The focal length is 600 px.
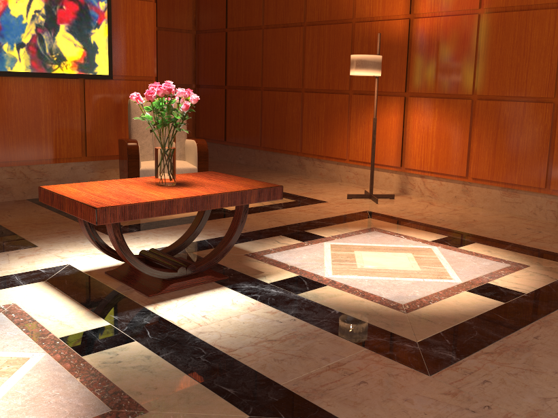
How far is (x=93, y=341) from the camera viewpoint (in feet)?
8.78

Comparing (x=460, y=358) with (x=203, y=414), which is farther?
(x=460, y=358)

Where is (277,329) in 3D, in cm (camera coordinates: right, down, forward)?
(-1, 56, 284)

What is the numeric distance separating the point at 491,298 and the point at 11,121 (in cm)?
436

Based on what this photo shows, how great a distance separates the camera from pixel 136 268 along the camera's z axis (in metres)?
3.20

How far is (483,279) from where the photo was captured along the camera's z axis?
143 inches

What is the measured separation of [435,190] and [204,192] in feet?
11.6

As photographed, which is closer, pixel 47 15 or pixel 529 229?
pixel 529 229

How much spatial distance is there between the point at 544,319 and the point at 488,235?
179 centimetres

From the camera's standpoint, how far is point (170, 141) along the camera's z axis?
3420 mm

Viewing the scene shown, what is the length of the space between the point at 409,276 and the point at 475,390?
4.59ft

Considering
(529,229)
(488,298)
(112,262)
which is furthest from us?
(529,229)

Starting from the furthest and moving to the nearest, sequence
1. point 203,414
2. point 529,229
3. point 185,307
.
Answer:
point 529,229, point 185,307, point 203,414

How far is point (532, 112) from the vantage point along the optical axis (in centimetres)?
528

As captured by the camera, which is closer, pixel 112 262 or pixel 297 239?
pixel 112 262

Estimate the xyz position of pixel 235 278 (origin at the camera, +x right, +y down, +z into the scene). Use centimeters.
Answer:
(-26, 41, 356)

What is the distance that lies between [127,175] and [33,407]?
342 centimetres

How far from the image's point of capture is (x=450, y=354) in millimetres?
2605

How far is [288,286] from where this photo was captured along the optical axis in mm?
3439

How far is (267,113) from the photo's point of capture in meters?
8.00

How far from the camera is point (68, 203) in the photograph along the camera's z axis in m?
3.08

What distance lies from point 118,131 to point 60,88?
2.34ft

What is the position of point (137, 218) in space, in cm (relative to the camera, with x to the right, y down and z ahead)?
(-69, 5, 299)
